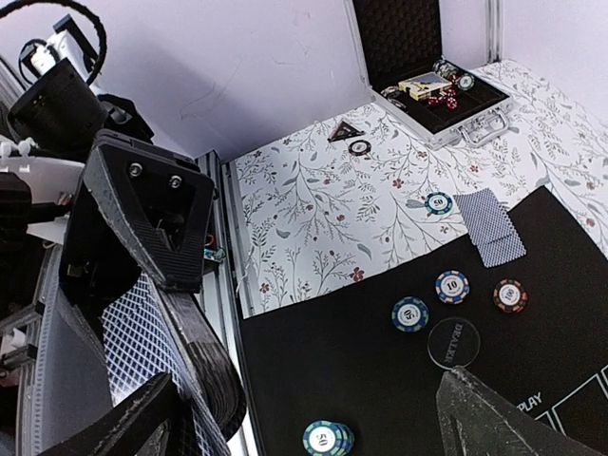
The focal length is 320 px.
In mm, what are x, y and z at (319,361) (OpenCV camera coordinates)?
(16, 157, 353)

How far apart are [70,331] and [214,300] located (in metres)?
0.350

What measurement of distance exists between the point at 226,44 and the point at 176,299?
57.5cm

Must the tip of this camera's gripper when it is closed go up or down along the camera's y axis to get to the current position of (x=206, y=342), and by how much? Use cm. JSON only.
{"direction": "up", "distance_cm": 2.0}

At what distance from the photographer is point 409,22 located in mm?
520

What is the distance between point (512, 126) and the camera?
47.9 cm

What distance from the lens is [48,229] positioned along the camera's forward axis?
142mm

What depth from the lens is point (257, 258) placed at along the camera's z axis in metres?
0.477

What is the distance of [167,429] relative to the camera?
0.077m

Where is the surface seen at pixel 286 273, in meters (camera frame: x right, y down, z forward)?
(-0.027, 0.065, 0.446)

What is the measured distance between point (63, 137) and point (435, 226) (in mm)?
424

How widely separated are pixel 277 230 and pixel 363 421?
30.1 centimetres

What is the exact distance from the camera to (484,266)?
0.357 metres

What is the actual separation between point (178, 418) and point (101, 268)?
0.113 metres

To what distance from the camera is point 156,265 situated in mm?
99

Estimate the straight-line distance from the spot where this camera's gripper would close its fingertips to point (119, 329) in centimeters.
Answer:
8.5

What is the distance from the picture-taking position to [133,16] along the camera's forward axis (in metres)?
0.434

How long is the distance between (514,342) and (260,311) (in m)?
0.320

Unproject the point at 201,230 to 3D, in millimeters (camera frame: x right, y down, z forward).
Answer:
(-44, 2, 132)

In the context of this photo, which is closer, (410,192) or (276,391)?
(276,391)

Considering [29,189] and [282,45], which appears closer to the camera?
[29,189]

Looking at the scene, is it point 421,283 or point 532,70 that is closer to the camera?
point 421,283

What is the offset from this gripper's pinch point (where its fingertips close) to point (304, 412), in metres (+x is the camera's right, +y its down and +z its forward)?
(-0.003, 0.156, 0.228)

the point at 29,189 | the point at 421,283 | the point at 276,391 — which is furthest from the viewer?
the point at 421,283

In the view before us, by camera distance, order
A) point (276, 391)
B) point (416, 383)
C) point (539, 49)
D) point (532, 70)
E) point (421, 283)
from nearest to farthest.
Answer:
point (416, 383), point (276, 391), point (421, 283), point (539, 49), point (532, 70)

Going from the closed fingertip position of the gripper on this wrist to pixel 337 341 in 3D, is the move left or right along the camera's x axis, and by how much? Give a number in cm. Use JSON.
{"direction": "right", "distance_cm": 3.6}

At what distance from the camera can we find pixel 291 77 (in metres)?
0.613
